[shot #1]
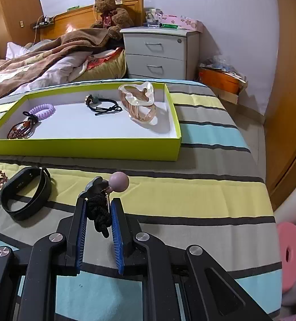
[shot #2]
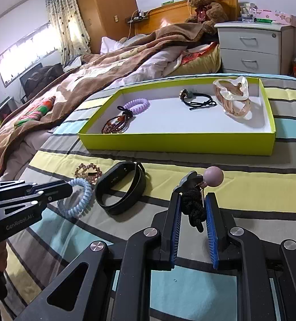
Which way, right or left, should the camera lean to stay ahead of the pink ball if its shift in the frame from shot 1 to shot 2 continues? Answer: right
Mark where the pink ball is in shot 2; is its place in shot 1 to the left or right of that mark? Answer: left
